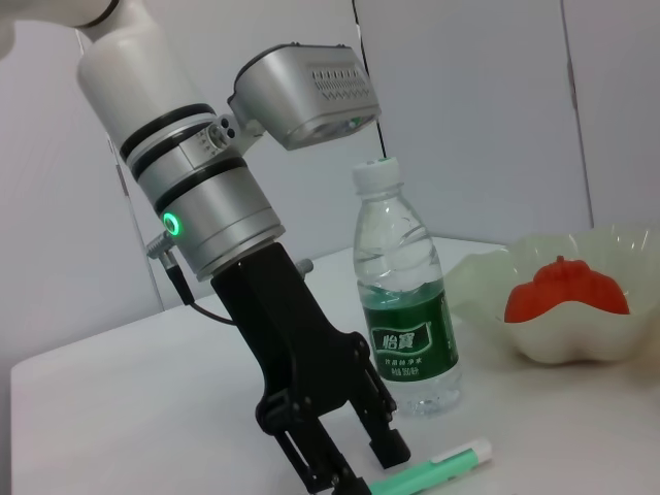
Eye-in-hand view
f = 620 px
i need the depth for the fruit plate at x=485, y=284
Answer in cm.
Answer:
Approximately 56.1 cm.
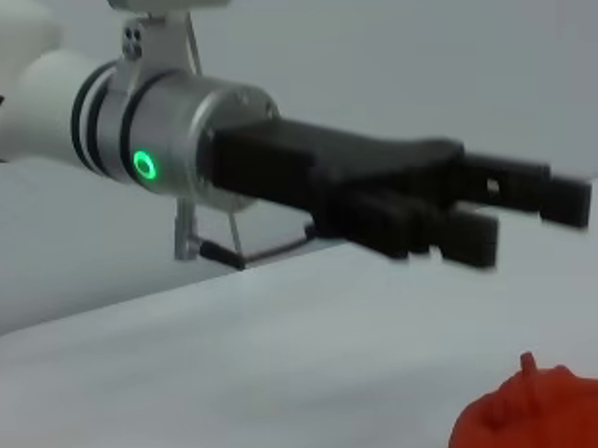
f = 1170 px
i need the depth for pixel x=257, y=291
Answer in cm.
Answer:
Approximately 85.4 cm.
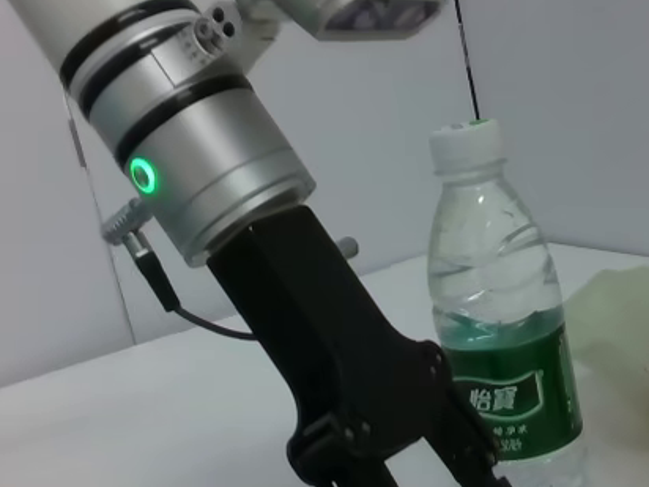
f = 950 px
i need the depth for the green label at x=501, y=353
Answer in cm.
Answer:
Approximately 41.3 cm.
